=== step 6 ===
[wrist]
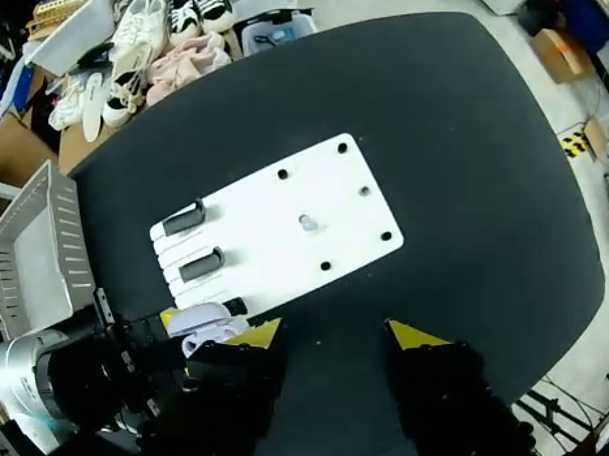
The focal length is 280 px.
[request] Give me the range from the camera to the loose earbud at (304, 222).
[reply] About 297 millimetres.
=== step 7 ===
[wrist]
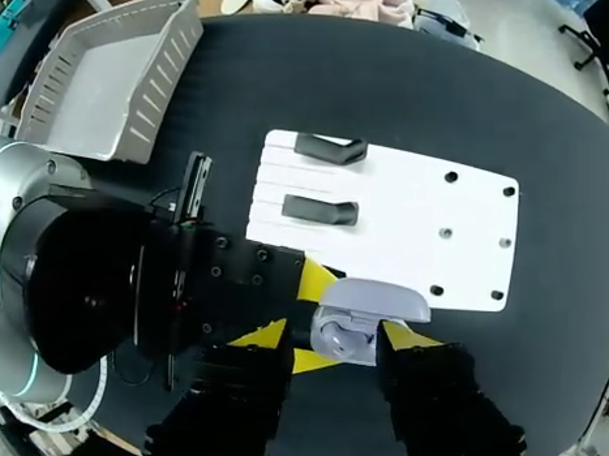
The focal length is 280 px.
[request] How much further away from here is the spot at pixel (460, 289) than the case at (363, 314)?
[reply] It's 144 millimetres deeper.
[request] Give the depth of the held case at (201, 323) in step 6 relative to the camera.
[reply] Around 165 millimetres.
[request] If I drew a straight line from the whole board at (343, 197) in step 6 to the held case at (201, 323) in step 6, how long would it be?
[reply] That's roughly 223 millimetres.
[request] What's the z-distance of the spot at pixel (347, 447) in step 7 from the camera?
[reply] Around 267 millimetres.
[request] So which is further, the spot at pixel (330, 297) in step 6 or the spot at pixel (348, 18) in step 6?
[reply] The farther one is the spot at pixel (348, 18) in step 6.
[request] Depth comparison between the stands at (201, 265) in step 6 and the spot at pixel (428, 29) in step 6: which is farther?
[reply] I think the spot at pixel (428, 29) in step 6.
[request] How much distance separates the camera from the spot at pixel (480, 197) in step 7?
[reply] It's 257 millimetres away.
